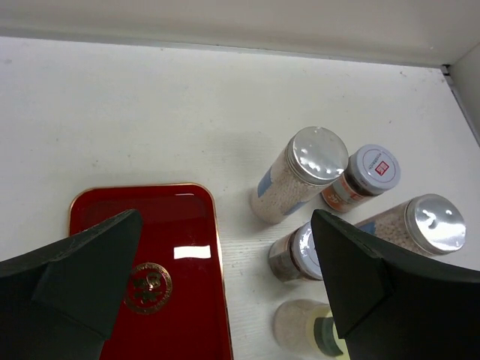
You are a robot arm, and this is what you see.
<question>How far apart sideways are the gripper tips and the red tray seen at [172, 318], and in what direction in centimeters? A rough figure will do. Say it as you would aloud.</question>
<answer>Six centimetres to the left.</answer>
